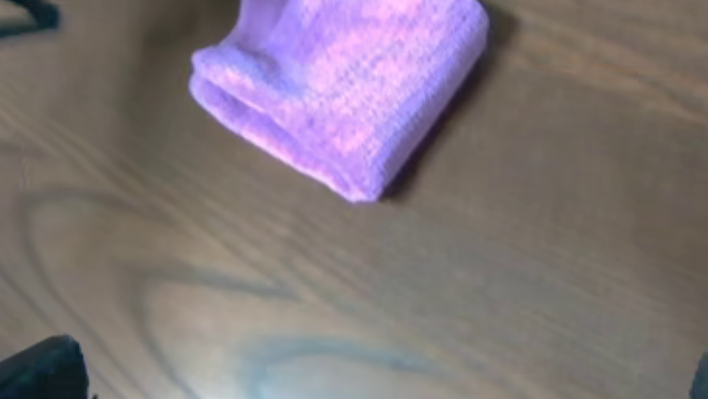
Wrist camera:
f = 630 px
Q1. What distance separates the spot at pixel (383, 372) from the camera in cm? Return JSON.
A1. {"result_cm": 32.3}

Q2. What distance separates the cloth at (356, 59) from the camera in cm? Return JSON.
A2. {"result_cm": 35.7}

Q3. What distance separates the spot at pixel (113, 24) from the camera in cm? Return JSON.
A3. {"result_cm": 47.8}

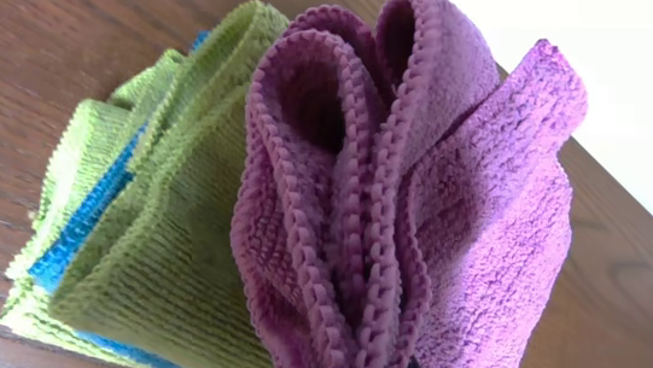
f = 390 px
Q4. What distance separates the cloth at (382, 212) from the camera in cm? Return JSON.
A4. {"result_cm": 6.6}

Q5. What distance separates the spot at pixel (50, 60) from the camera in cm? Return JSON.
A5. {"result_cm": 18.1}

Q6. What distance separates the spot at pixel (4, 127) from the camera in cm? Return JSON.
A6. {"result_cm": 17.1}

